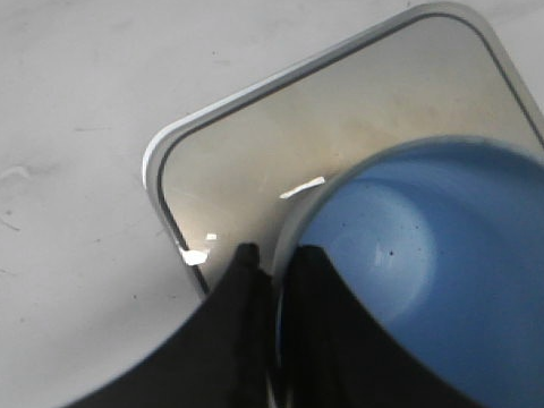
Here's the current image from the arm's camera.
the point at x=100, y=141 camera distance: 9.2 inches.
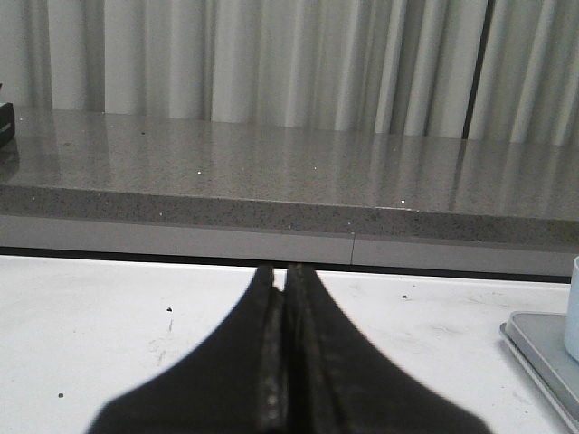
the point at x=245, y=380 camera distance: 2.6 inches.
